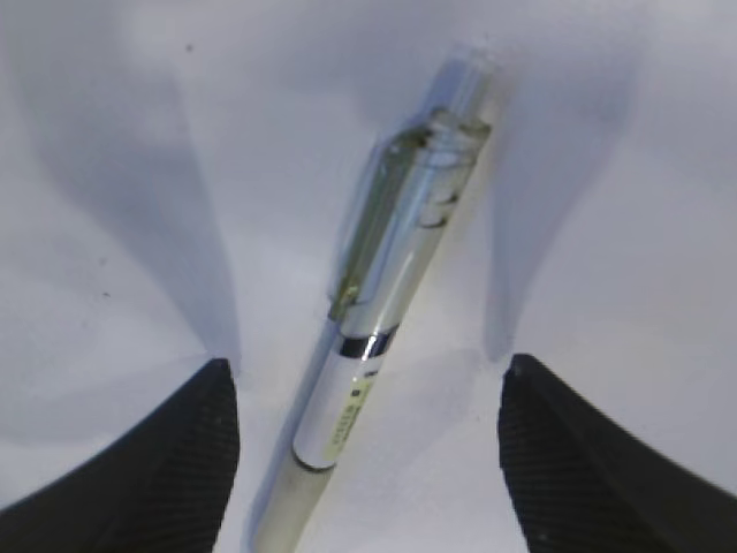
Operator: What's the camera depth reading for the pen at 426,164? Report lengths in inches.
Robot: It's 3.9 inches away.
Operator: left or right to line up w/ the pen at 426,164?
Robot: That's right.
